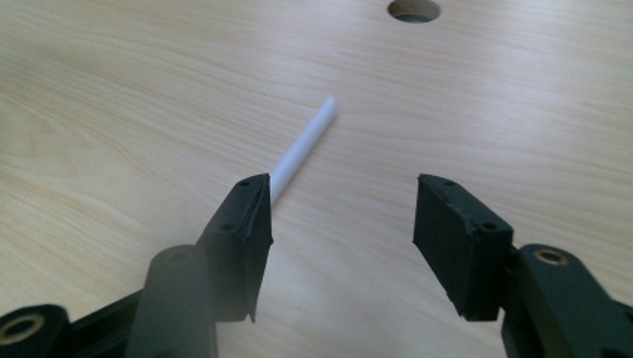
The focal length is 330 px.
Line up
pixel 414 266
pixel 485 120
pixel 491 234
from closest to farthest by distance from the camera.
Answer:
pixel 491 234
pixel 414 266
pixel 485 120

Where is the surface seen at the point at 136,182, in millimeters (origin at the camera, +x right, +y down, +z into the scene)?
(-111, 3, 201)

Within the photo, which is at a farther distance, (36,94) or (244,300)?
(36,94)

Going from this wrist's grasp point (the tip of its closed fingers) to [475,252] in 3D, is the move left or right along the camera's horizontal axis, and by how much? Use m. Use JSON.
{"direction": "right", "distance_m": 0.026}

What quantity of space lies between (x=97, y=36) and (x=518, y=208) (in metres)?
0.375

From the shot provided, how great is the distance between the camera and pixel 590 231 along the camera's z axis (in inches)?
6.63

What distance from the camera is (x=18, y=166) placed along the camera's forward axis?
0.213 m

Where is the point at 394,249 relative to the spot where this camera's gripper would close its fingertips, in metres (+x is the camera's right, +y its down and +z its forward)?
(0.032, 0.030, 0.056)

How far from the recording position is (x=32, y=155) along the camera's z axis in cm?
21.9

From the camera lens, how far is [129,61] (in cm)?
27.7

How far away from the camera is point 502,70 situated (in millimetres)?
245

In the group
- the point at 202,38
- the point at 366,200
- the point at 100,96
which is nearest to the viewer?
the point at 366,200

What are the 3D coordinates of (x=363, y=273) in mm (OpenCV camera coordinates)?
(24, 47, 162)

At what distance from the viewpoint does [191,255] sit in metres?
0.068

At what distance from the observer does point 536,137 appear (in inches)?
8.12

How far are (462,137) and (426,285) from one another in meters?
0.102

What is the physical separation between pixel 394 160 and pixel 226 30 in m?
0.207

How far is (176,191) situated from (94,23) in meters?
0.247

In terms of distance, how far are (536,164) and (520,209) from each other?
0.120ft

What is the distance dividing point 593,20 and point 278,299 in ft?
1.133

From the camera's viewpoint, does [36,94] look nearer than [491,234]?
No

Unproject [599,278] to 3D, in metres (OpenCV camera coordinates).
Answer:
(0.136, 0.048, 0.155)

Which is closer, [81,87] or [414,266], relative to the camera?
[414,266]

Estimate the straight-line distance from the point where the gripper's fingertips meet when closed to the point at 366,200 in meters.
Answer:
0.076

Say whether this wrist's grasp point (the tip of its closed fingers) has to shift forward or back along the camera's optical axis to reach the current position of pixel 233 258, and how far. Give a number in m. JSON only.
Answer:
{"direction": "back", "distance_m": 0.041}

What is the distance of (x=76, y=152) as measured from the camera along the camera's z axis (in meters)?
0.218

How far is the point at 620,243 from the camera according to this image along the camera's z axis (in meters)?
0.164
